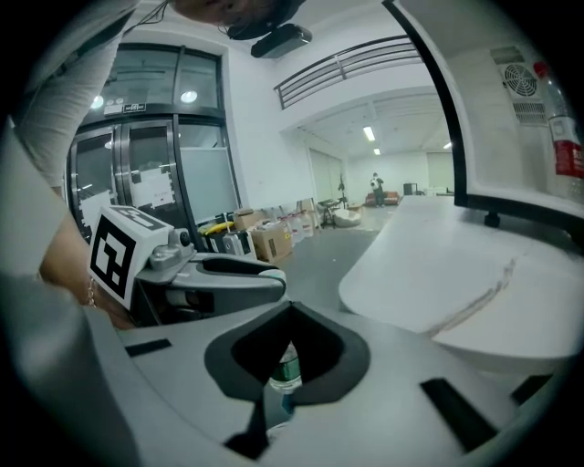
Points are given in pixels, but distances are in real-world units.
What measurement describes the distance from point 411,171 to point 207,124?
7566 millimetres

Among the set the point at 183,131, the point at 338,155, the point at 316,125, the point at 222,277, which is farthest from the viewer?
the point at 338,155

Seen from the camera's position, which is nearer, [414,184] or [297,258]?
[297,258]

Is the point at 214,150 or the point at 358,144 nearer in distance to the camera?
the point at 214,150

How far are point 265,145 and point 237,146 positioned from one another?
67.1 cm

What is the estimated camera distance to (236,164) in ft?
7.205

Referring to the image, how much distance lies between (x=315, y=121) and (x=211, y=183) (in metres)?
2.872

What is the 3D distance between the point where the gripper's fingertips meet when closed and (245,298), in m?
0.037

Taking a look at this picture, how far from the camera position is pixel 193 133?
1.723 metres

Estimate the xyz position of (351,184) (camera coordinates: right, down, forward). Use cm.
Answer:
(294.8, -261.0, 654.2)

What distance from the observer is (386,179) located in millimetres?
5594

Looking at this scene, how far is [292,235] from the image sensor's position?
2470 mm

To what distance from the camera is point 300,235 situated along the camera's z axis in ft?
8.568

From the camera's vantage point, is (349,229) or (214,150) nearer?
(214,150)

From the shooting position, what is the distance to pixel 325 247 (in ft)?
7.014

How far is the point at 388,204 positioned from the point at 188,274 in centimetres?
775.8

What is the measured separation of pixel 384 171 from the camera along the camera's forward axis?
5.511 m

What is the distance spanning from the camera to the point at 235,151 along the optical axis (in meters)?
2.103

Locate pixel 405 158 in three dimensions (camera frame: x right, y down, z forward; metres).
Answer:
(5.050, -3.511, 4.746)

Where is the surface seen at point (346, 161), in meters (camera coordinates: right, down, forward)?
(2.607, -3.702, 6.200)

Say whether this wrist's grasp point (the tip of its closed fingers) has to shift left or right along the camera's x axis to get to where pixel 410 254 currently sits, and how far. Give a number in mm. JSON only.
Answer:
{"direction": "right", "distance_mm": 118}

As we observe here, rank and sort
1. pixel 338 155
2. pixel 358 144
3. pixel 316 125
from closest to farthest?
1. pixel 316 125
2. pixel 358 144
3. pixel 338 155

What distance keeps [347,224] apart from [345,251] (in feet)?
7.260

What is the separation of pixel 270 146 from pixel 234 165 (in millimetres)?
947

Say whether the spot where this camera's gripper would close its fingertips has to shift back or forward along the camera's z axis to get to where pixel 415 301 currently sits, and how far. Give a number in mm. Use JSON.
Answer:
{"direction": "back", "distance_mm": 26}

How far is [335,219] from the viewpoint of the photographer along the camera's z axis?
406.3cm

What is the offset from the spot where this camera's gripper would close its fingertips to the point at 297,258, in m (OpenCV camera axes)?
(0.055, 0.274, 1.799)
